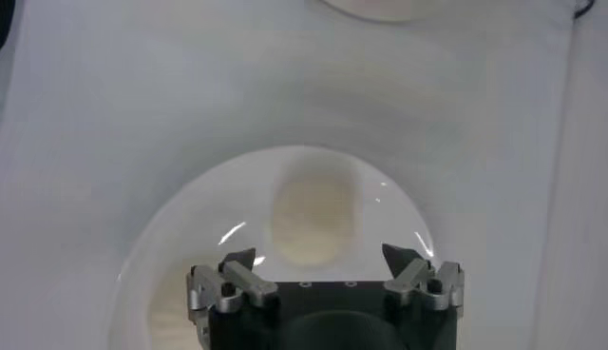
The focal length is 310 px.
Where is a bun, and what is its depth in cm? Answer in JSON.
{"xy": [313, 221], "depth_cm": 30.9}
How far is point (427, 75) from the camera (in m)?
0.355
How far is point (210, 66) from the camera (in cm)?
28.3
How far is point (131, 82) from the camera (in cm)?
26.4
